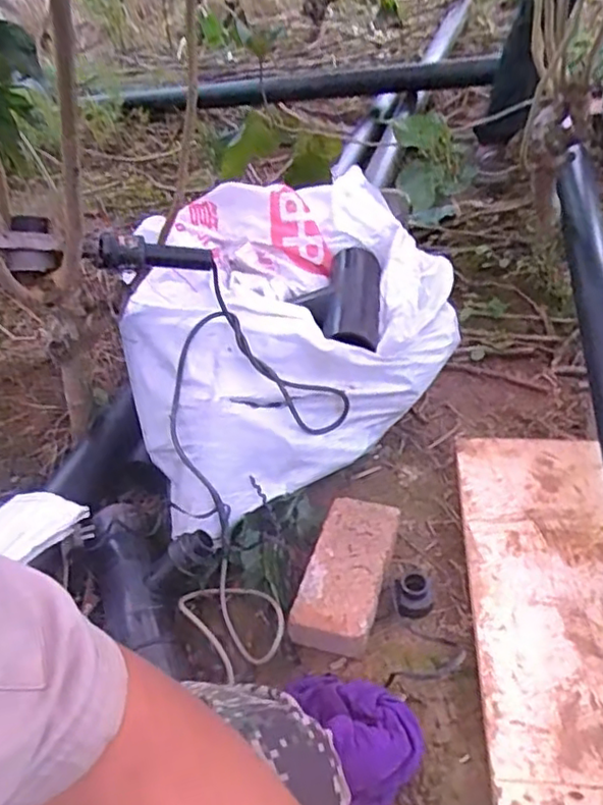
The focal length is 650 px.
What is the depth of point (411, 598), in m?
0.909
